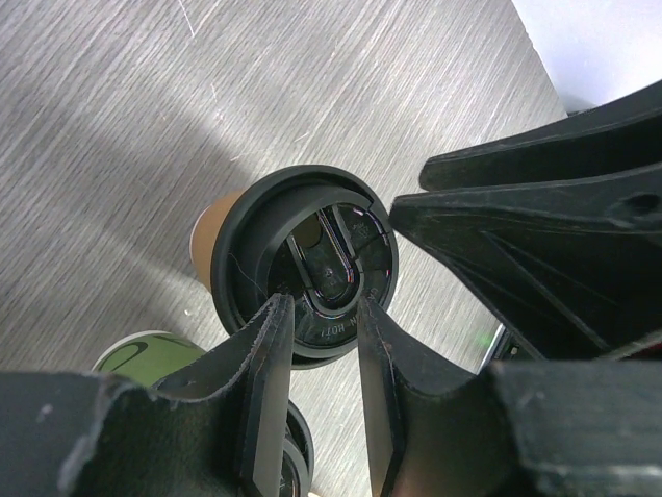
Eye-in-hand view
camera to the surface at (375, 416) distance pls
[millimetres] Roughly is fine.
In camera coordinates, the surface at (375, 416) has a depth of 90 millimetres.
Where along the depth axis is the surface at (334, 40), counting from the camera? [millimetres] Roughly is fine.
The surface at (334, 40) lies at roughly 272 millimetres from the camera.
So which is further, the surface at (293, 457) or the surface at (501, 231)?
Seen from the camera, of the surface at (293, 457) and the surface at (501, 231) the further one is the surface at (293, 457).
